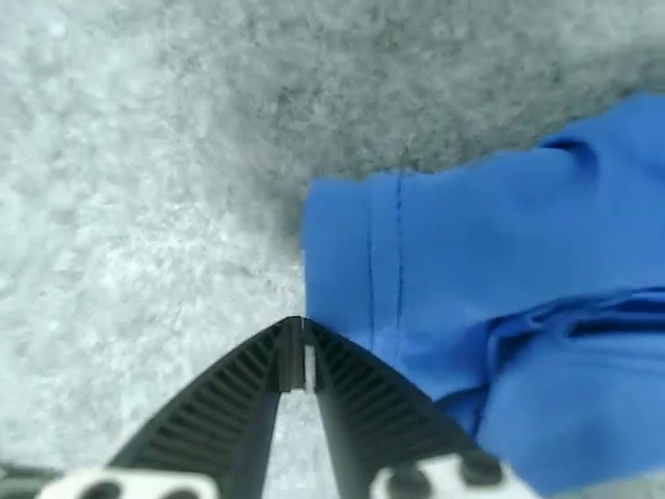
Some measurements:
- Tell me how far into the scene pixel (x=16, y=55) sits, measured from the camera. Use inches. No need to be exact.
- 5 inches.
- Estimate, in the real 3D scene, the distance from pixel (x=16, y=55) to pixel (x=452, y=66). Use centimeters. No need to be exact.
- 11 centimeters.
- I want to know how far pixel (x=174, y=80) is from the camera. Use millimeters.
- 121 millimeters.
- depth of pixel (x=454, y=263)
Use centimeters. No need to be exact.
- 12 centimeters.
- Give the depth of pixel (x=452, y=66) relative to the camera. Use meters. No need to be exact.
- 0.12 meters.
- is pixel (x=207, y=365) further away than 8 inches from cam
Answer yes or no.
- No.
